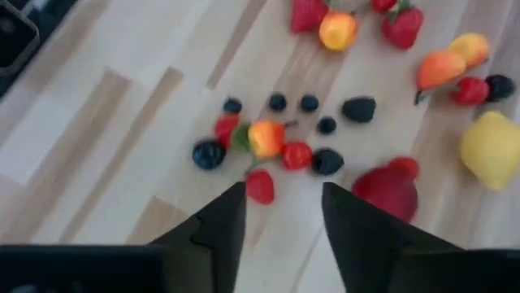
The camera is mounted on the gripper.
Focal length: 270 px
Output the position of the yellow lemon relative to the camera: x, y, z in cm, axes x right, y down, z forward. (18.3, 0.1, 20.6)
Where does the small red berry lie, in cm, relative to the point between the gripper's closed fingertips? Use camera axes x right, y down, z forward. (-1.1, 1.1, 9.0)
